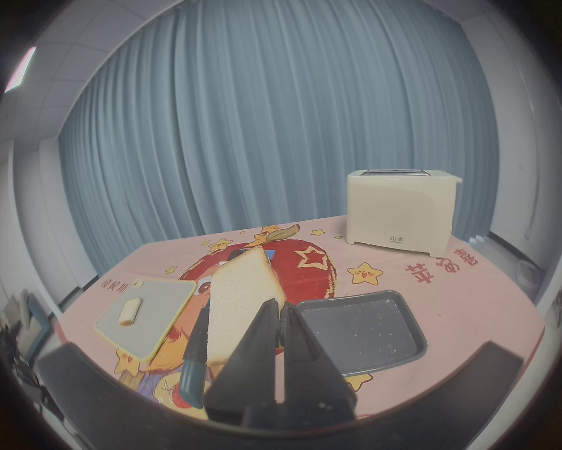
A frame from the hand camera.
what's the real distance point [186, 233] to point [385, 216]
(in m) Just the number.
1.323
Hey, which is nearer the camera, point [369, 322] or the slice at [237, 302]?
slice at [237, 302]
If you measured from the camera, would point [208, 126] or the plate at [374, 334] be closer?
plate at [374, 334]
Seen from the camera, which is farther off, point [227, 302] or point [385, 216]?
point [385, 216]
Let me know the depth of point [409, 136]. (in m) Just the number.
0.748
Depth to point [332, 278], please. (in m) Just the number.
0.255
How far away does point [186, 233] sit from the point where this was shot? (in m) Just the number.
1.140
